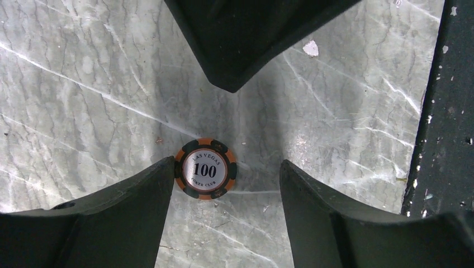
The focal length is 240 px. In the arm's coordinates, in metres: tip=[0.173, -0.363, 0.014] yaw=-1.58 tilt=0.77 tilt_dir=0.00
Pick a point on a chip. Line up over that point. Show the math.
Chip: at (204, 163)
Going straight down, the gripper lands at: (226, 163)
Error right in the image ≈ -0.013 m
Error up in the image ≈ -0.001 m
Image right, in the arm's axes = (cos(yaw), sin(yaw)) = (cos(-1.58), sin(-1.58)) = (-0.009, -1.000)
Image up, in the arm's axes = (-sin(yaw), cos(yaw)) = (1.000, -0.009)
Move = error right · image right + error up · image up = -0.013 · (-0.009, -1.000) + (-0.001) · (1.000, -0.009) = (-0.001, 0.013) m
Target = tip + move = (0.173, -0.363) + (-0.001, 0.013) = (0.172, -0.350) m
Distance to move = √((-0.001)² + 0.013²) = 0.013 m
Lined up to begin with (within 0.02 m)? 0.013 < 0.02, so yes
